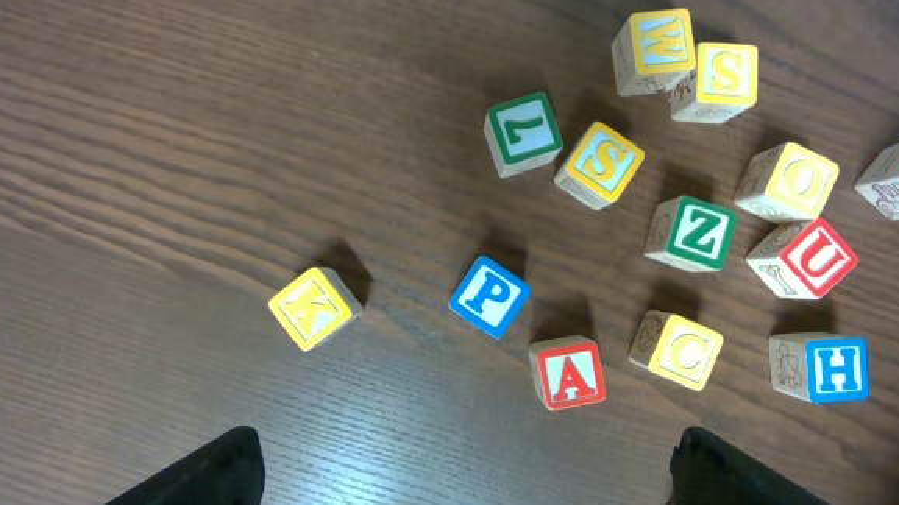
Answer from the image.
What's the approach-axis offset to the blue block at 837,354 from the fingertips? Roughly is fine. Around 13 cm to go.
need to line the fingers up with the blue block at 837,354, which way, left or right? Should be right.
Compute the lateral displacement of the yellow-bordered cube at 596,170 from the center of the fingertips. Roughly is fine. My estimate is 6 cm to the right.
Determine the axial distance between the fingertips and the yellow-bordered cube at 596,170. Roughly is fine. 17 cm forward.
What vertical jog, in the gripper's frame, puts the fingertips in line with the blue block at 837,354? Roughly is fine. Move 7 cm down.
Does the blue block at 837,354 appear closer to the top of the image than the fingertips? Yes.
